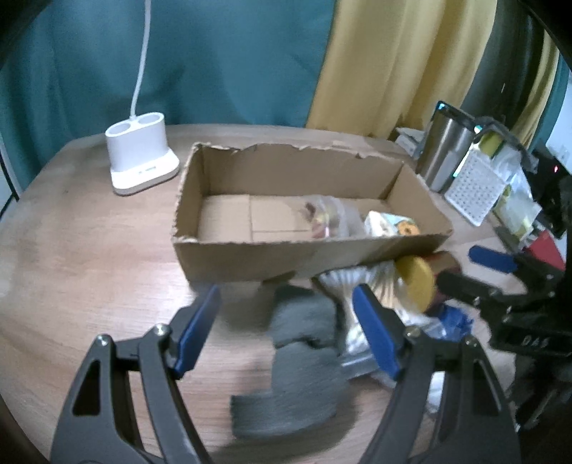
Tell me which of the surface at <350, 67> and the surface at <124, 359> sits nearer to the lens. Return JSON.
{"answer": "surface at <124, 359>"}
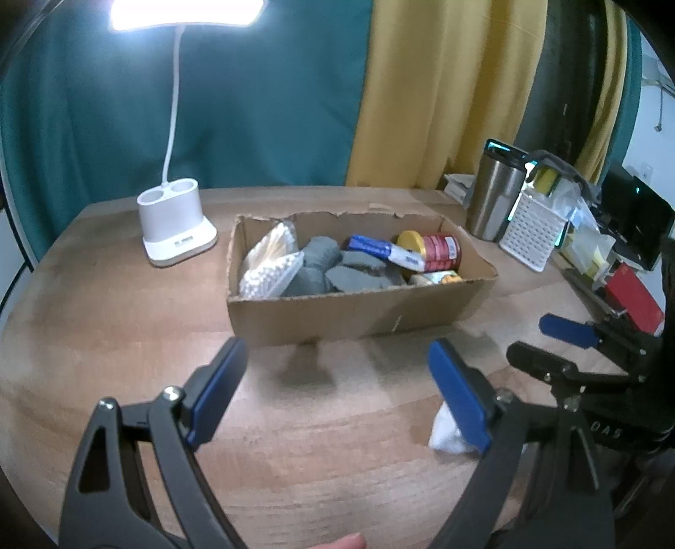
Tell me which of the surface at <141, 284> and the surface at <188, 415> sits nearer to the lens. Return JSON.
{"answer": "surface at <188, 415>"}
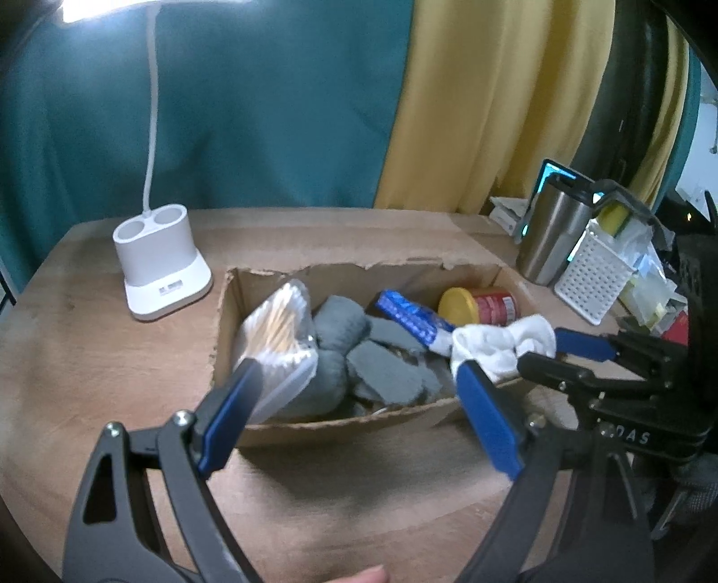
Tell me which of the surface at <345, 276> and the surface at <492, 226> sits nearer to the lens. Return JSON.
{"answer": "surface at <345, 276>"}
